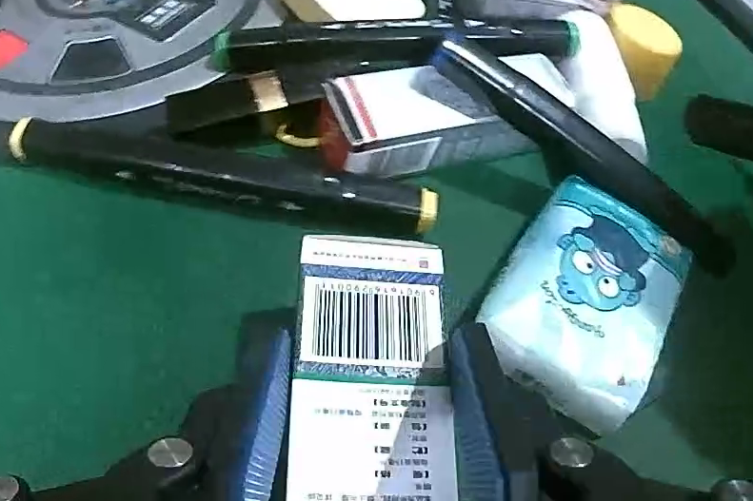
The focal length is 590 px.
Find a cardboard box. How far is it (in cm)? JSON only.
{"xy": [391, 123], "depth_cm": 19.6}
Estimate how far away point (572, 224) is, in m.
0.189
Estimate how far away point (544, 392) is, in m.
0.161
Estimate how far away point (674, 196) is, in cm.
20.8
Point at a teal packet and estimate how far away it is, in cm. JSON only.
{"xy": [577, 312], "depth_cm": 16.9}
